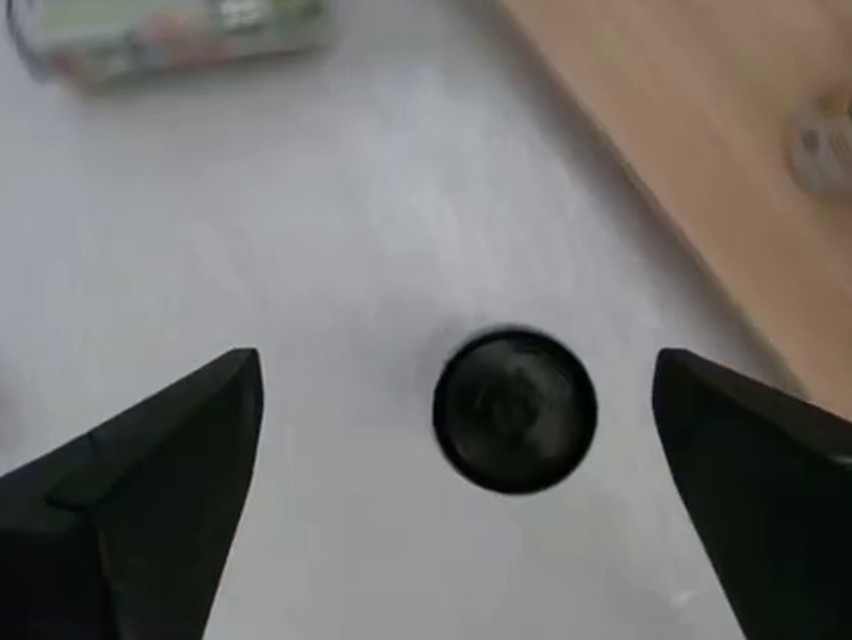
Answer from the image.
sensor-to-dark round disc at (515, 392) distance (centimetres):
22
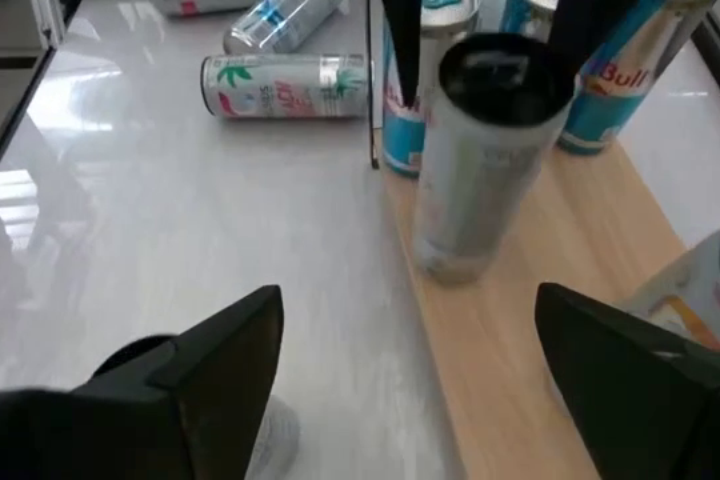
sensor-to-light-brown shelf board at (591, 239) distance (centimetres):
31
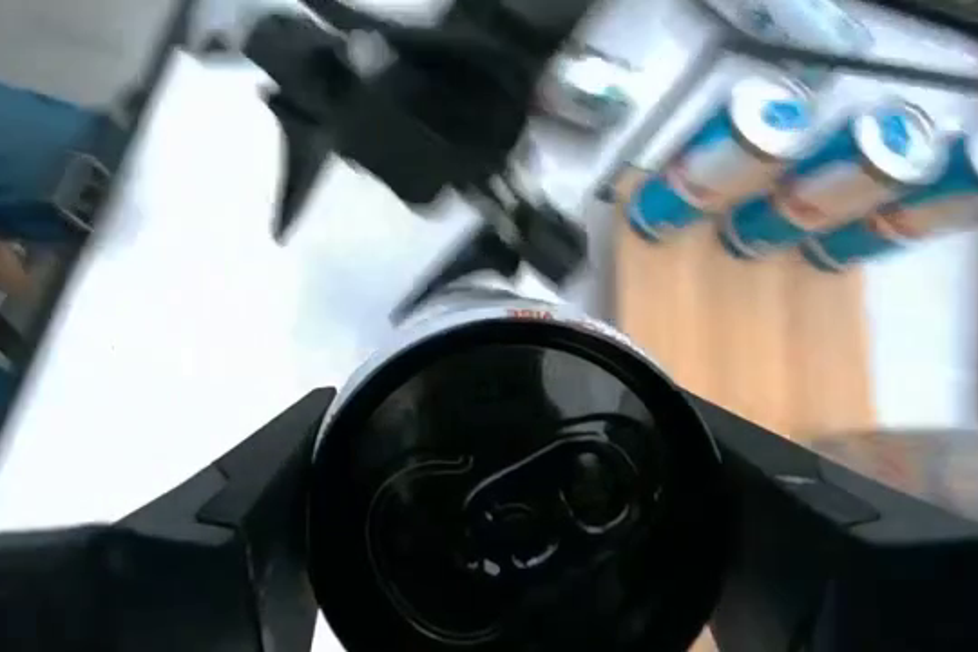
sensor-to-canned beverage at (879, 160) distance (centimetres):
32
